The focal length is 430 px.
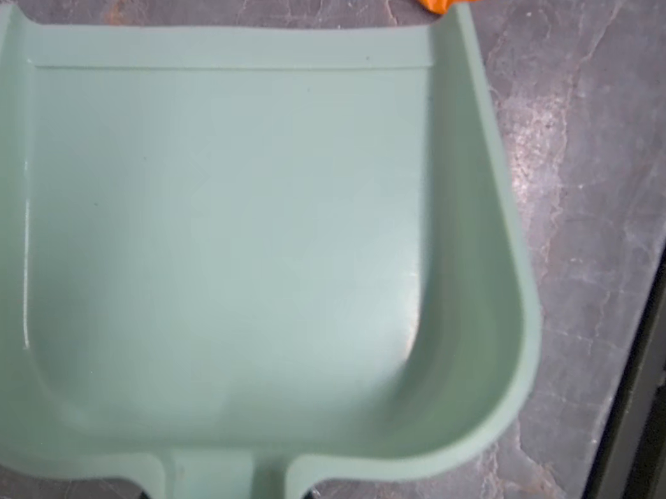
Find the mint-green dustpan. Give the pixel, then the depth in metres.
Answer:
(229,241), 0.124 metres

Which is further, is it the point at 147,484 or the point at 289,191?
the point at 289,191

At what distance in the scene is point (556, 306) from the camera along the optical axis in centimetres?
21.3

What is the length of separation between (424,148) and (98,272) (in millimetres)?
105

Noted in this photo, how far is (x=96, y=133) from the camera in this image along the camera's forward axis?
12.1cm

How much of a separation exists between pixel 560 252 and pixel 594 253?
14 millimetres

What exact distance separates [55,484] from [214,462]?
15.4 centimetres

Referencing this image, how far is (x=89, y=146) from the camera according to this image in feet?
0.393

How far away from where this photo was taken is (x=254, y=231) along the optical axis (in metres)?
0.126

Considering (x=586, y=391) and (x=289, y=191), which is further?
(x=586, y=391)

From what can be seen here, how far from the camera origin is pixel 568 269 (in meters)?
0.215

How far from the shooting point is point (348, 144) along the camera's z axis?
0.139 m

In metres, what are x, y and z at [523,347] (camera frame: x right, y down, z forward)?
(0.038, 0.019, 0.101)

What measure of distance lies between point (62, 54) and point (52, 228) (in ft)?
0.177

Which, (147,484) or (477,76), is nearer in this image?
(147,484)

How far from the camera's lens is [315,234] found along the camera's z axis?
130 millimetres

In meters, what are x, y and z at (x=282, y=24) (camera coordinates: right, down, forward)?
(-0.027, -0.104, 0.213)

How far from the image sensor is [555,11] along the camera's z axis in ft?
0.749
